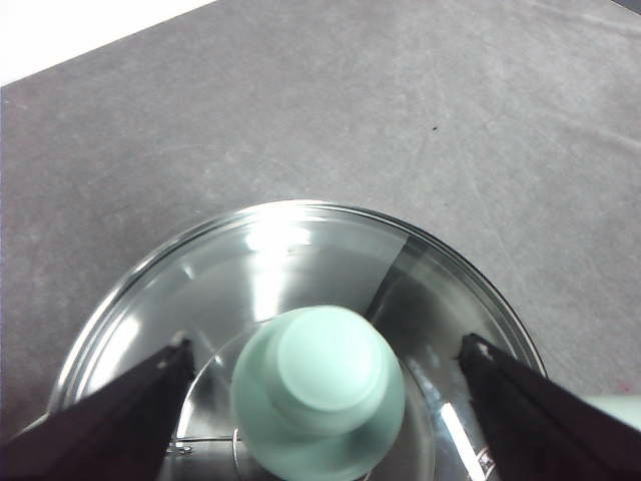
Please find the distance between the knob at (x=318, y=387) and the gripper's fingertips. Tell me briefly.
The straight-line distance between the gripper tips and the knob at (x=318, y=387) is 0.016 m.
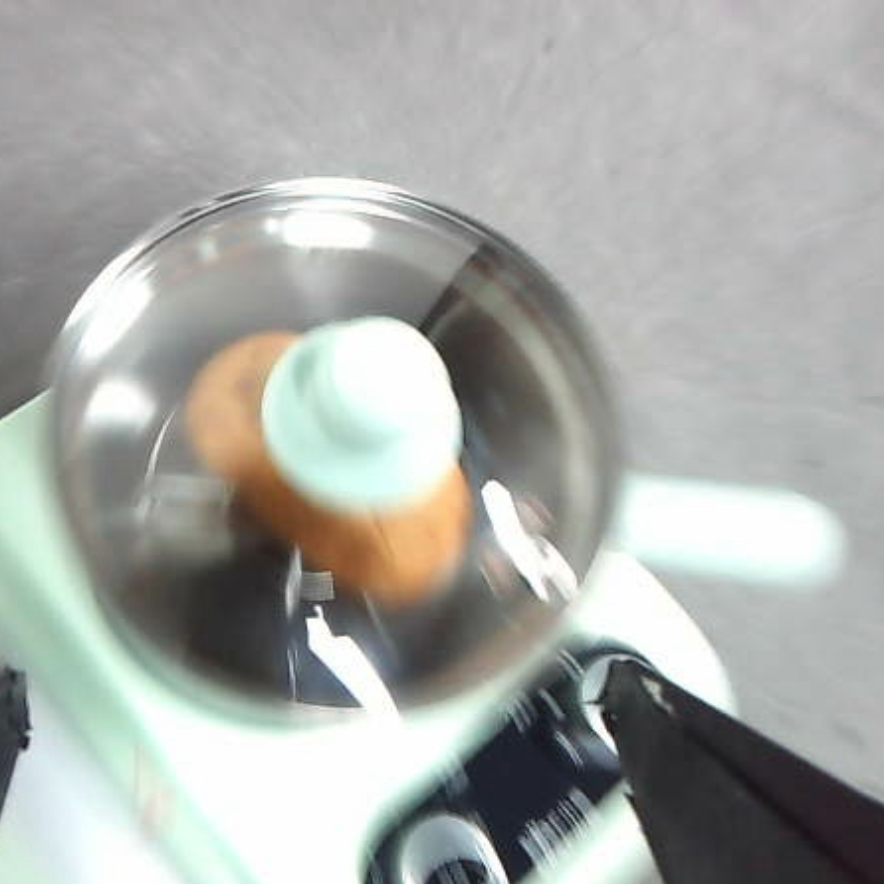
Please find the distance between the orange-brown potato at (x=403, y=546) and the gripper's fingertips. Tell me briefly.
The straight-line distance between the gripper tips and the orange-brown potato at (x=403, y=546) is 0.122 m.
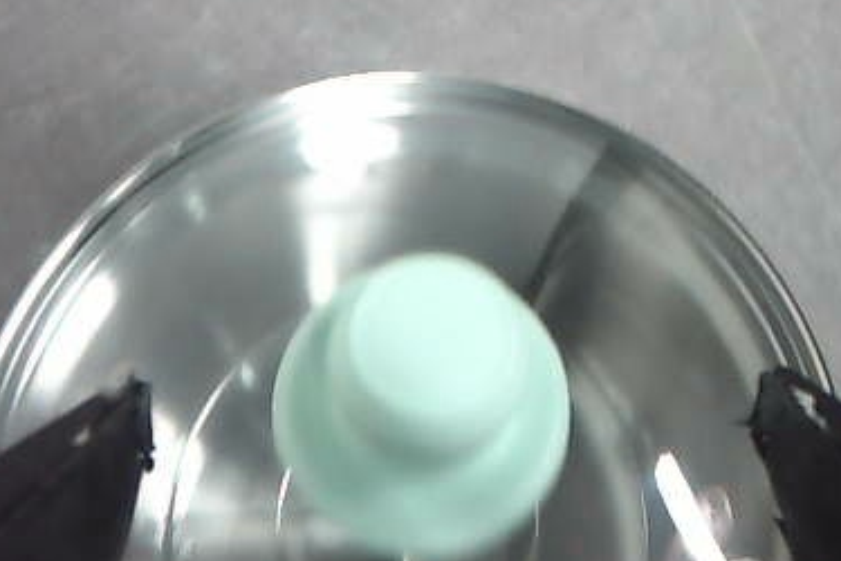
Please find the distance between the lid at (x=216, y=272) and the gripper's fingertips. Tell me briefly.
The straight-line distance between the gripper tips and the lid at (x=216, y=272) is 0.106 m.
